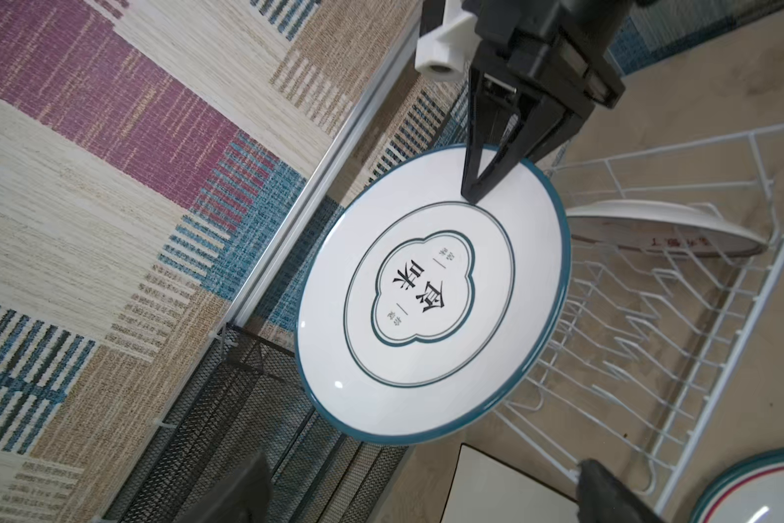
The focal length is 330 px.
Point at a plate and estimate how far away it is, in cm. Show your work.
Location: (438, 279)
Endpoints: (399, 443), (460, 179)
Apparent size = √((460 − 399)² + (443 − 179)²) = 271 px
Real size ≈ 17.1 cm
Depth = focal length × real size ÷ apparent size = 330 × 17.1 ÷ 271 = 20.8 cm
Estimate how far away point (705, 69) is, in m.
0.519
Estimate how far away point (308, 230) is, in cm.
54.9
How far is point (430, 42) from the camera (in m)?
0.240
